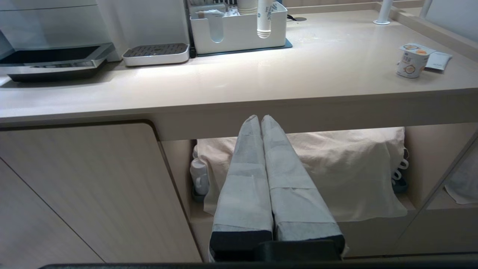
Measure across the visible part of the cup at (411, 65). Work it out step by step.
Real span ≈ 7.7 cm
Opposite edges: (408, 78), (419, 44)
Span in pixels = √((419 − 408)² + (78 − 44)²) = 36 px
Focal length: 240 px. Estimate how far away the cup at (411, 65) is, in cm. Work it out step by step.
Depth = focal length × real span ÷ span in pixels = 240 × 7.7 ÷ 36 = 51.3 cm
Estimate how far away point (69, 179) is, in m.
0.689
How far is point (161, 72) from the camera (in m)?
0.672
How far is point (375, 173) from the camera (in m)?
0.828
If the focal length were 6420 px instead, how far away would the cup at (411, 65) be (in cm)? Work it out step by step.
Depth = focal length × real span ÷ span in pixels = 6420 × 7.7 ÷ 36 = 1373.2 cm
